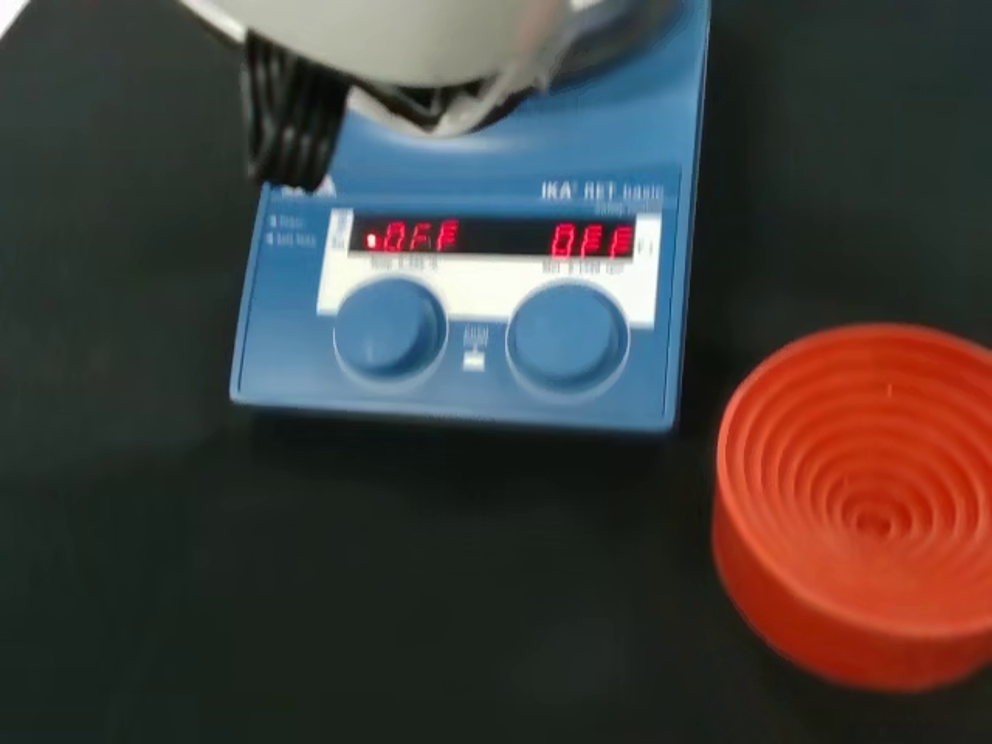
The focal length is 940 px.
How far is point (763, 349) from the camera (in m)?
0.34
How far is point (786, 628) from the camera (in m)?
0.27
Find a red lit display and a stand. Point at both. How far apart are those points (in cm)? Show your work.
Red lit display: pixel (493, 236), depth ≈ 33.2 cm
Stand: pixel (861, 520), depth ≈ 28.4 cm
Offset in the image plane ≈ 14.3 cm
Depth offset = 33.2 - 28.4 = 4.8 cm
Total distance = √(offset in the image plane² + depth offset²) = √(14.3² + 4.8²) = 15.1 cm
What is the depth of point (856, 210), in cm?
37.3
